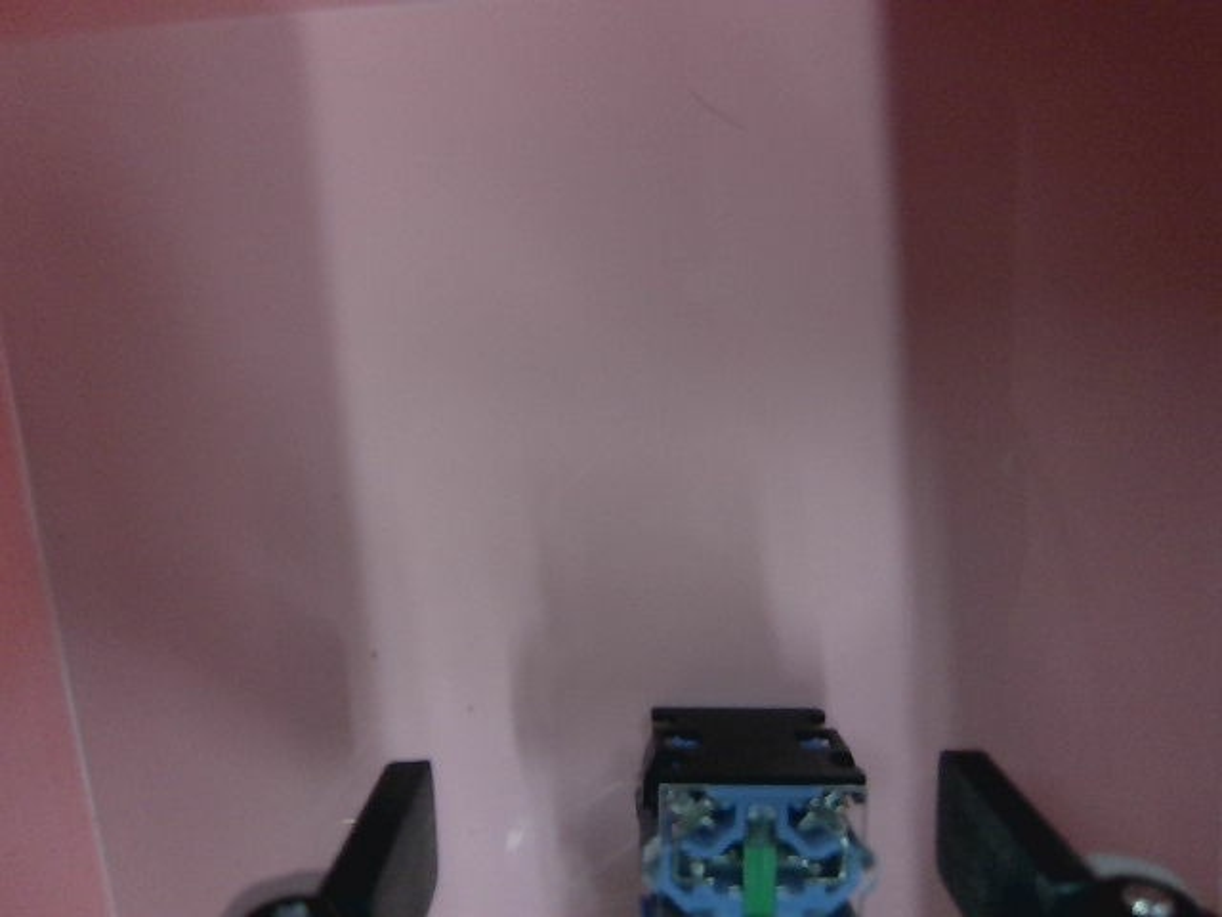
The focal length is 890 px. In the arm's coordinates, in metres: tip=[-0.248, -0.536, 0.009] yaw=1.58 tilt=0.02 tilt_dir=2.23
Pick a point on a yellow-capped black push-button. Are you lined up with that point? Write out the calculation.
Yellow-capped black push-button: at (757, 824)
Going straight down, the gripper lands at: (681, 781)
Error right in the picture: about 0.010 m
Error up in the picture: about 0.003 m
Picture right, in the arm's axes = (cos(yaw), sin(yaw)) = (cos(1.58), sin(1.58)) = (-0.009, 1.000)
Picture up, in the arm's axes = (-sin(yaw), cos(yaw)) = (-1.000, -0.009)
Move = error right * picture right + error up * picture up = 0.010 * (-0.009, 1.000) + 0.003 * (-1.000, -0.009) = (-0.003, 0.010) m
Target = tip + move = (-0.248, -0.536) + (-0.003, 0.010) = (-0.251, -0.526) m
Distance to move = sqrt((-0.003)^2 + 0.010^2) = 0.010 m
Lined up (within 0.02 m)? 0.010 < 0.02, so yes
